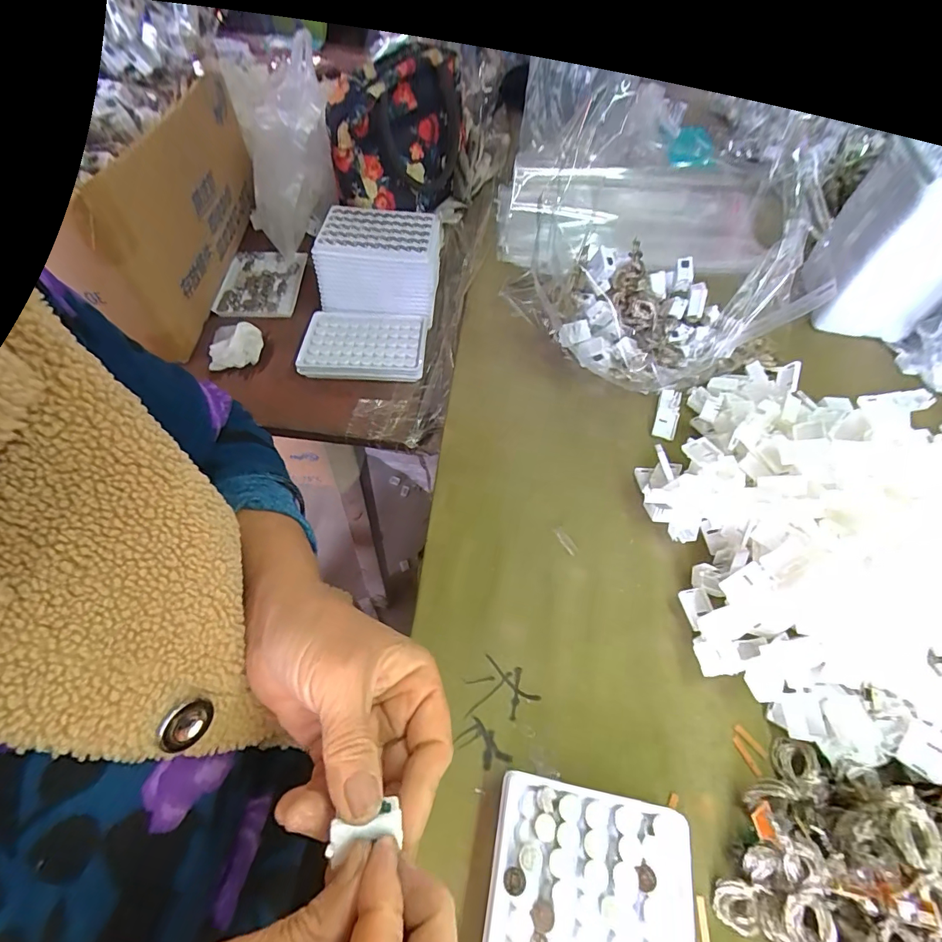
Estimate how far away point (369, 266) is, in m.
0.491
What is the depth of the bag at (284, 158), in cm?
55.2
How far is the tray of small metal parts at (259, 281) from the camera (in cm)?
56.7
